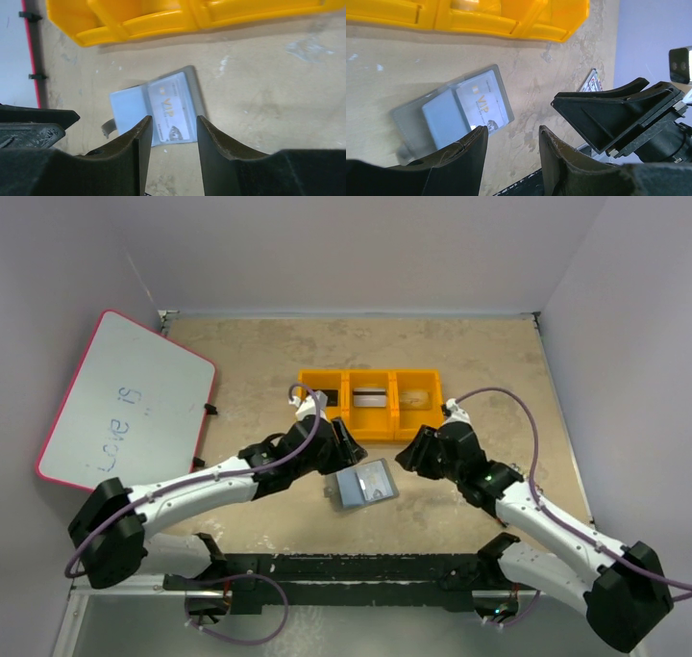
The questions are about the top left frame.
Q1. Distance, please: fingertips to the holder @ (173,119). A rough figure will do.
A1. 10 centimeters

